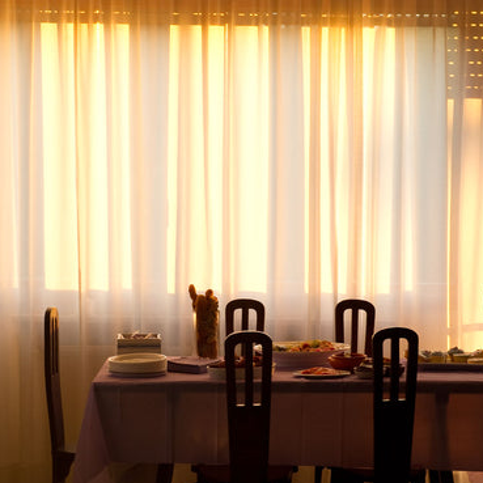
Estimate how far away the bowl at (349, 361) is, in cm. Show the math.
Edge pixels: (329, 356), (365, 360)
Real size ≈ 13.9 cm
Apparent size = √((365 - 329)² + (360 - 356)²) = 36 px
Focal length ≈ 1010 px
Depth = focal length × real size / apparent size = 1010 × 13.9 / 36 = 390.0 cm
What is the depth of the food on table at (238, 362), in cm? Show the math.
Edge pixels: (210, 363), (262, 361)
Real size ≈ 19.4 cm
Apparent size = √((262 - 210)² + (363 - 361)²) = 52 px
Depth = focal length × real size / apparent size = 1010 × 19.4 / 52 = 376.8 cm
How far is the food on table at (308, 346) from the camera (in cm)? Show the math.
Edge pixels: (273, 346), (335, 346)
Real size ≈ 25.4 cm
Apparent size = 335 - 273 = 62 px
Depth = focal length × real size / apparent size = 1010 × 25.4 / 62 = 413.8 cm
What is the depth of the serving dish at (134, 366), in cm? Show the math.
Edge pixels: (107, 365), (167, 365)
Real size ≈ 22.7 cm
Apparent size = 167 - 107 = 60 px
Depth = focal length × real size / apparent size = 1010 × 22.7 / 60 = 382.1 cm
